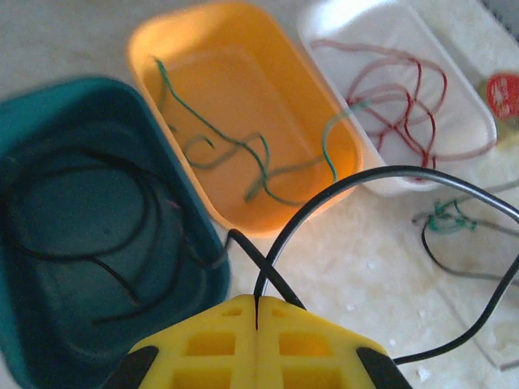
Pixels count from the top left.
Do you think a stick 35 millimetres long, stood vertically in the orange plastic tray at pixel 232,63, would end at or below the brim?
yes
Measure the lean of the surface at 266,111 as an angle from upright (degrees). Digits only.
88
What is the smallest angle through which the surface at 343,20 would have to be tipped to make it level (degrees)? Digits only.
83
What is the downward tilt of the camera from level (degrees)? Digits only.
69
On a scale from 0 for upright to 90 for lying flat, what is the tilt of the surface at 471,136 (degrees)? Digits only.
8
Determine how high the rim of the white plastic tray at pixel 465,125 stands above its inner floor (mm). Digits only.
63
